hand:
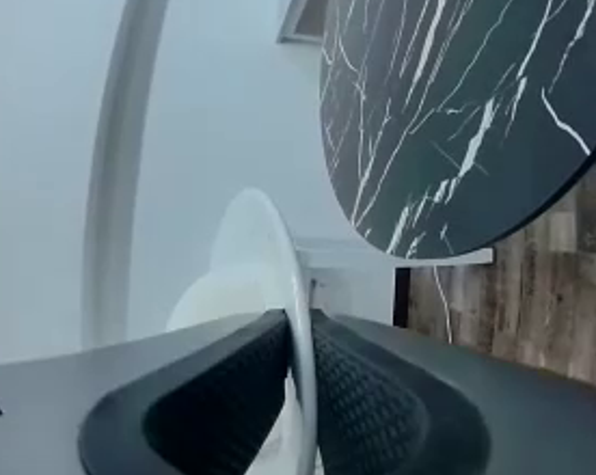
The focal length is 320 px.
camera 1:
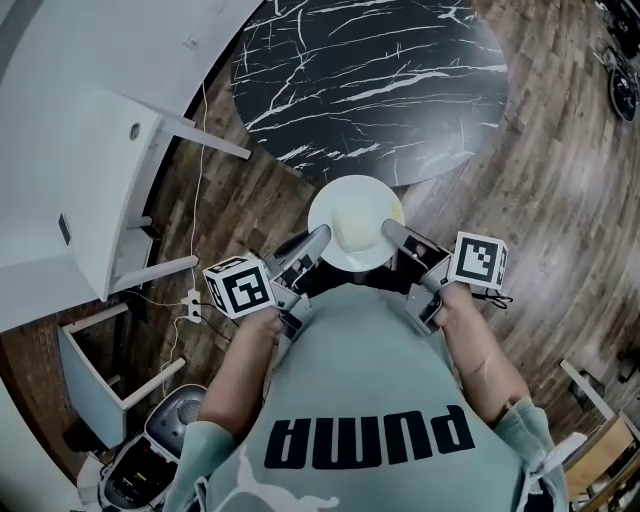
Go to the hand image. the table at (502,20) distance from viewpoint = 216 mm
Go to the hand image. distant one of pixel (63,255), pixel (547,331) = pixel (63,255)
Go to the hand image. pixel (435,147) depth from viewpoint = 339 mm
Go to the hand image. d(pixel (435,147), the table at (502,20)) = 153 mm
